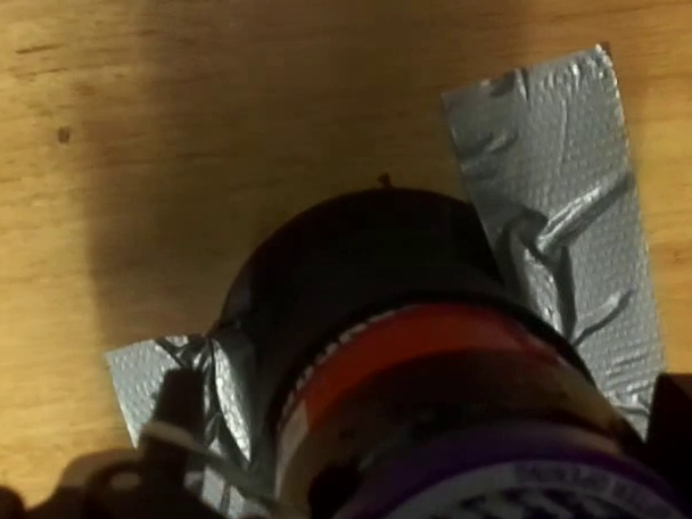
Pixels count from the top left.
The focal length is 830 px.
The image puts the surface at column 71, row 435 at a depth of 26.1cm.
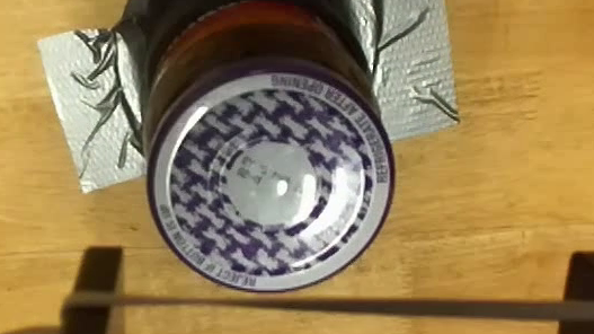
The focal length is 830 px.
The image puts the lid at pixel column 272, row 183 at a depth of 21.8cm.
